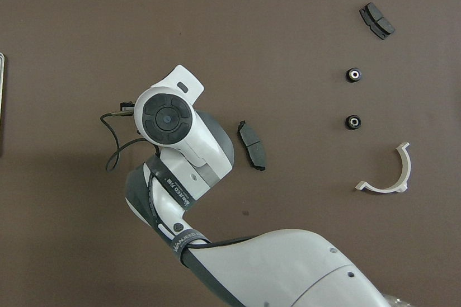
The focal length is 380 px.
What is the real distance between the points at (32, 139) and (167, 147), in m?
0.453
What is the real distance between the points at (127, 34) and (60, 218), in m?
0.444
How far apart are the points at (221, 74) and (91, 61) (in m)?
0.305
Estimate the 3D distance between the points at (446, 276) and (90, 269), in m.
0.770
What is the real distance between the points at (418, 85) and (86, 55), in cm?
77.5
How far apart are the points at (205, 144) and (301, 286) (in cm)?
22.4
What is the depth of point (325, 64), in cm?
89.5
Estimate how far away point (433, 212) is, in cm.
85.4
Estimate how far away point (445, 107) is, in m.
0.886
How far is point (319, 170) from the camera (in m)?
0.861
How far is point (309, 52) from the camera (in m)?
0.898
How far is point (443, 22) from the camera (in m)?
0.913
